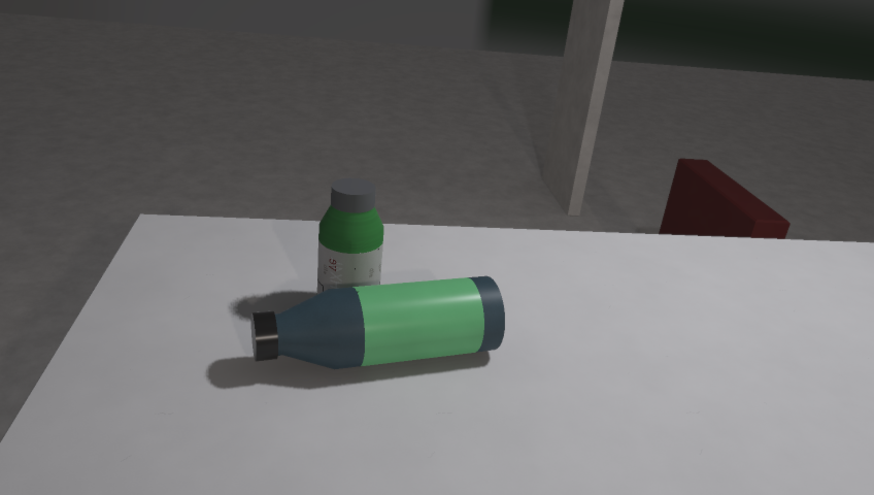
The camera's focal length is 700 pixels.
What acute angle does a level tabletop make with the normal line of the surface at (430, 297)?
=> roughly 67 degrees
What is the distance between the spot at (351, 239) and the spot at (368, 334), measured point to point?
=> roughly 7.2 centimetres
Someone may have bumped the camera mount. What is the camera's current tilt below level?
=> roughly 26 degrees
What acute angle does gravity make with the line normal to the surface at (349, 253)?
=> roughly 89 degrees
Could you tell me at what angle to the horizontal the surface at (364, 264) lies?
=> roughly 90 degrees
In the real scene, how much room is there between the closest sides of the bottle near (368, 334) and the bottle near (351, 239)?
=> roughly 1.3 centimetres
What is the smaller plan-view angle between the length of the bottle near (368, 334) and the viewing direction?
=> roughly 68 degrees
